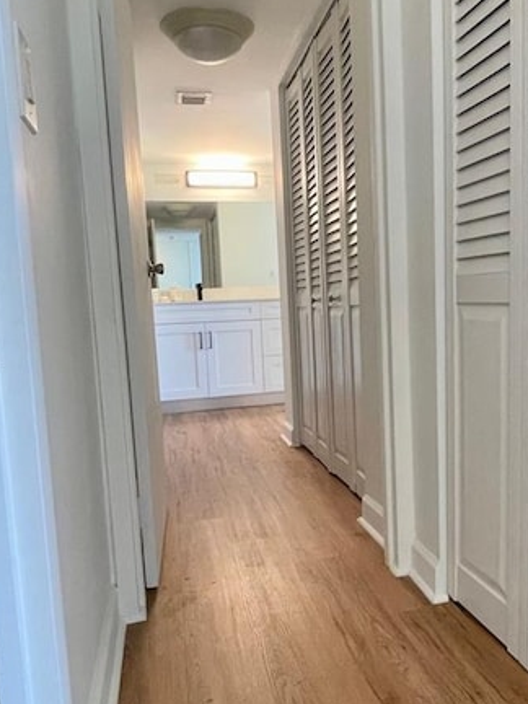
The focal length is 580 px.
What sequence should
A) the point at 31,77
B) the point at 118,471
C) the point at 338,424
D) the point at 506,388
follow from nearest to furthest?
the point at 31,77 → the point at 506,388 → the point at 118,471 → the point at 338,424

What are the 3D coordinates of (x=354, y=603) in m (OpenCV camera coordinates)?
(0.27, 0.73, 1.66)

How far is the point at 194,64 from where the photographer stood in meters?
3.38

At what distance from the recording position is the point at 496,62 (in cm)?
130

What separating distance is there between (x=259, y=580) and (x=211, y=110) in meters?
3.36

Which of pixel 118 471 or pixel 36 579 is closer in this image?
pixel 36 579

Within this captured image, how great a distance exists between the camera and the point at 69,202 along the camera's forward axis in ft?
4.52

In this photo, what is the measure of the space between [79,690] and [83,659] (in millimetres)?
84

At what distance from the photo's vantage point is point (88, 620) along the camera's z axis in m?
1.19

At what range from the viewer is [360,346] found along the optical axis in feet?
7.34

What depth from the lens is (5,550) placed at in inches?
31.9

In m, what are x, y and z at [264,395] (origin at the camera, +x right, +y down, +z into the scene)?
(0.03, 0.37, 4.93)

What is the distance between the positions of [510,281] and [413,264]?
47 cm

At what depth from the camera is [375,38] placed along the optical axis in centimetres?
173

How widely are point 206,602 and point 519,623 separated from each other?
90cm

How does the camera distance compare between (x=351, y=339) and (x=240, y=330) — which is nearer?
(x=351, y=339)

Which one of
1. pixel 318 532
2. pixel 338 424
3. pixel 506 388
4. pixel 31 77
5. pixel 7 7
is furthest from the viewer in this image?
pixel 338 424

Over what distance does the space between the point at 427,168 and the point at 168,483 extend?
2.05 meters

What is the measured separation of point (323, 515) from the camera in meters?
2.35

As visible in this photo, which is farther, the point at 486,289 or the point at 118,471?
the point at 118,471

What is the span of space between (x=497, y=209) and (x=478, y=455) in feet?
2.01

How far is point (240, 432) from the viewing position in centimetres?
398

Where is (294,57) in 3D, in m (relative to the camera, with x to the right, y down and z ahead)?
(0.17, -1.52, 3.04)
